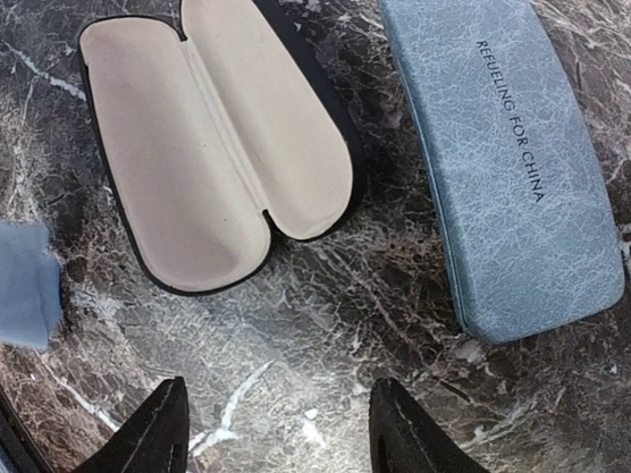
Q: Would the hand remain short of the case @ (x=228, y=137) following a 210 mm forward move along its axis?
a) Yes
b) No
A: b)
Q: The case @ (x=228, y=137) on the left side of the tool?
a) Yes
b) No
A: a)
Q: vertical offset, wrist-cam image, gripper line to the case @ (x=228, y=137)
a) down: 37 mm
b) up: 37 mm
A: b)
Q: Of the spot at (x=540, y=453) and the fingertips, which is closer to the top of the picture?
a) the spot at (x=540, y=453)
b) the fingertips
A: b)
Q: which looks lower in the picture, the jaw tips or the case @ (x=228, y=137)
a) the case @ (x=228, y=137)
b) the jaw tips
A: b)
